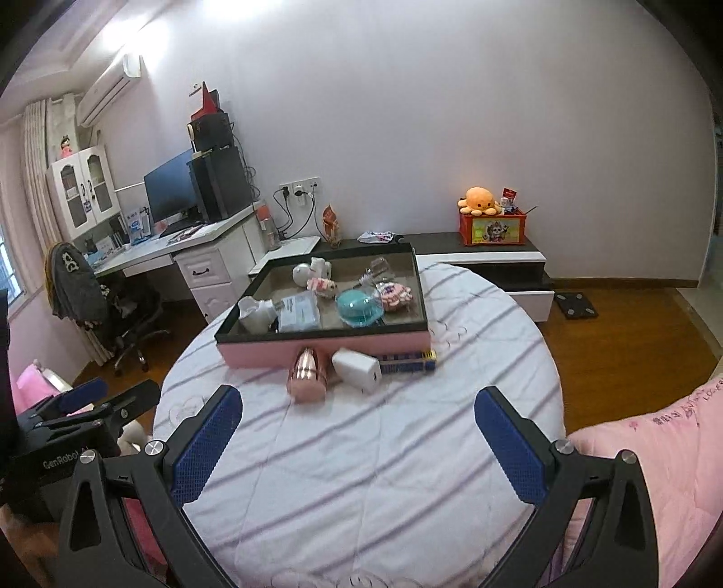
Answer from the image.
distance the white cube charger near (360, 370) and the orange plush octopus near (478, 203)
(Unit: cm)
I get 118.1 cm.
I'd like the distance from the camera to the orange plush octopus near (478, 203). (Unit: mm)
It's roughly 1157 mm from the lens.
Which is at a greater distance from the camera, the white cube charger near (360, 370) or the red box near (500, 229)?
That would be the red box.
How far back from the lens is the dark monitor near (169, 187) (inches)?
The camera is 53.1 in from the dark monitor near (169, 187).
